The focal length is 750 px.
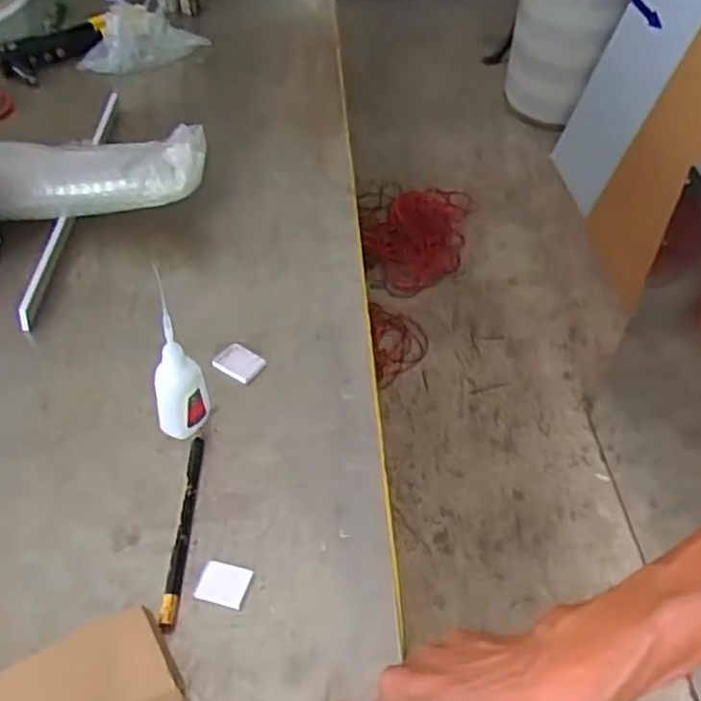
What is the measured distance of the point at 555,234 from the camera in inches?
81.85

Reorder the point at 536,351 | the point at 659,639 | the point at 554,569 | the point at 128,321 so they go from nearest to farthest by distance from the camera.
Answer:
the point at 659,639
the point at 128,321
the point at 554,569
the point at 536,351

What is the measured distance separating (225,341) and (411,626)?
782mm

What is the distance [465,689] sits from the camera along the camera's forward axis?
34.9cm

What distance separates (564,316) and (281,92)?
1.09 m

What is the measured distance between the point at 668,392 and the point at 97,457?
4.661 feet

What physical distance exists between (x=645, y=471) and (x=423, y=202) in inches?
36.70

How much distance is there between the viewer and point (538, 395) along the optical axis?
63.53 inches

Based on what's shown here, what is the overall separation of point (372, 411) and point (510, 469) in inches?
37.20

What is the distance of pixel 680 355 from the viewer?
1.68m

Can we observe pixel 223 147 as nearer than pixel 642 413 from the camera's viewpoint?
Yes

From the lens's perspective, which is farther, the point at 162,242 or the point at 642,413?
the point at 642,413

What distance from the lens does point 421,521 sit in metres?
1.41

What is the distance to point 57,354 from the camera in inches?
25.07

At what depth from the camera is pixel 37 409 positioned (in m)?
0.58

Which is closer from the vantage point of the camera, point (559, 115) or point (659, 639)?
point (659, 639)

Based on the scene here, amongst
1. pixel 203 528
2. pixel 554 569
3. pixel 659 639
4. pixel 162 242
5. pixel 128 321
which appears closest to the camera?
pixel 659 639

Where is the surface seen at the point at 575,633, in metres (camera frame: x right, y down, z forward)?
(0.101, 0.127, 0.337)

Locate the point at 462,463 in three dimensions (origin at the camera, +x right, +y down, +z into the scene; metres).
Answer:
(0.222, 0.226, 1.490)

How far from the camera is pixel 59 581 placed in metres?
0.49

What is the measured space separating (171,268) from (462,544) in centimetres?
86.6

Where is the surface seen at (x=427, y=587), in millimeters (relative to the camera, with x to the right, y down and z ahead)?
(133, 408, 1290)

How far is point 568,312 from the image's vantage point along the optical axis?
1.83 meters
